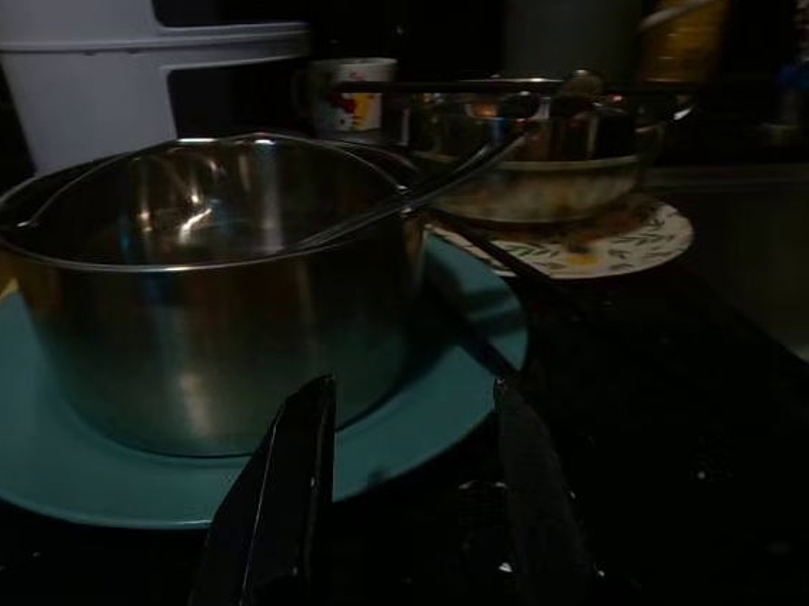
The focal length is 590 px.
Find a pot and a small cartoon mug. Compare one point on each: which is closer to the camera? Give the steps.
Pot: at (177, 332), depth ≈ 15.8 cm
Small cartoon mug: at (336, 113), depth ≈ 53.8 cm
Depths: 15.8 < 53.8
Closer: pot
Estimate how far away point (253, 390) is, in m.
0.170
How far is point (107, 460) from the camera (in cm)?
16.9
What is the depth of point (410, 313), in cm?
20.0
